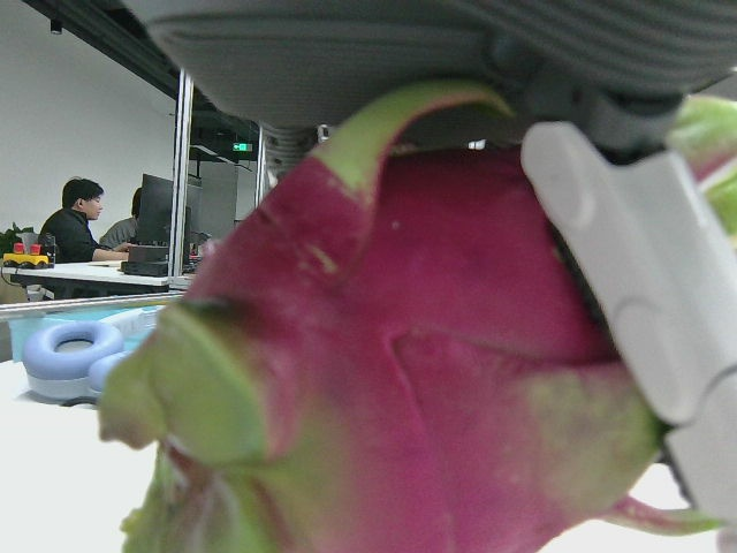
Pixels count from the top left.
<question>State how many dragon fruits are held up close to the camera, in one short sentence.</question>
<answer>There is one dragon fruit.</answer>
<question>Which would the camera see as farther away: the fruit near <403, 345> or point <93, 414>?</question>
<answer>Point <93, 414></answer>
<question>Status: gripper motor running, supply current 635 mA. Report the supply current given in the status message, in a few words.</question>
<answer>635 mA</answer>
<question>What depth would a depth sensor at the camera report for point <530, 239>?</question>
<answer>83 millimetres</answer>
<question>Tell me the distance from the viewpoint to point <377, 258>.</question>
<answer>79 millimetres</answer>
<question>Quick one: depth of point <704, 485>?</question>
<answer>71 millimetres</answer>
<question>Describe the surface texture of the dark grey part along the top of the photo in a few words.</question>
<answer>Ridged, with parallel grooves</answer>
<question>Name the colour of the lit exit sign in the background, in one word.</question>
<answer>Green</answer>
